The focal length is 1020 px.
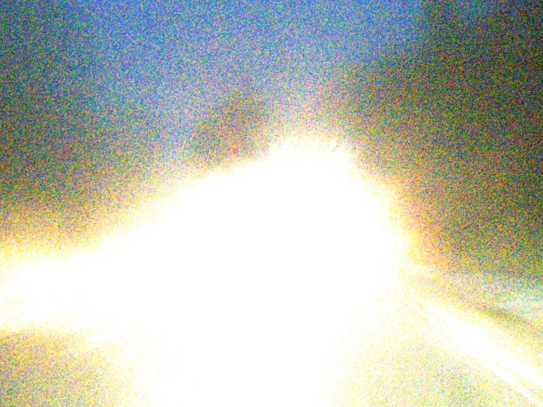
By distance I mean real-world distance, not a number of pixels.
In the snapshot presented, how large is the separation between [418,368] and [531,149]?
2642 cm

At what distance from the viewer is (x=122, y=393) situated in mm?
9037

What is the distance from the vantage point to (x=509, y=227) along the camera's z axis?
38.9m

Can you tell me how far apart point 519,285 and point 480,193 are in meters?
20.8

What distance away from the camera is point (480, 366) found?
36.2 feet

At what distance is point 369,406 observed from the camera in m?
8.57

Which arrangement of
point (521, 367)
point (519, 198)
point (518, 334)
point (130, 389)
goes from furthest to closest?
point (519, 198) > point (518, 334) > point (521, 367) > point (130, 389)

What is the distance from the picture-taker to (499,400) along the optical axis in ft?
28.8

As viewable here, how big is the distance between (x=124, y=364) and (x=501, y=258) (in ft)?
106

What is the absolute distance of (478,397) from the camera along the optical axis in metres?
9.09

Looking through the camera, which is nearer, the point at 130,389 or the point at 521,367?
the point at 130,389

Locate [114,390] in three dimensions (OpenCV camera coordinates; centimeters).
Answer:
(-141, 160, 925)

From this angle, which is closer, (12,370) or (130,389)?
(130,389)

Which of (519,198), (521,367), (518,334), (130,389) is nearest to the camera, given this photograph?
(130,389)

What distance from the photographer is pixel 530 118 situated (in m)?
34.7

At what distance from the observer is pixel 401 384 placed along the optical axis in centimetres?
958

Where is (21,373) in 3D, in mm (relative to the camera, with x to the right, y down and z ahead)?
(-2561, 1675, 10666)

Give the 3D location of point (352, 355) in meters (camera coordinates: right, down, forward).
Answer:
(0.95, 1.71, 11.96)

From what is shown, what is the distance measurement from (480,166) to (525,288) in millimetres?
22067

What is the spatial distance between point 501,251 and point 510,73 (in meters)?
8.39

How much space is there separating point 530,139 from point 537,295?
15.6 m

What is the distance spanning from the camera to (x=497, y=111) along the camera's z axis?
1439 inches
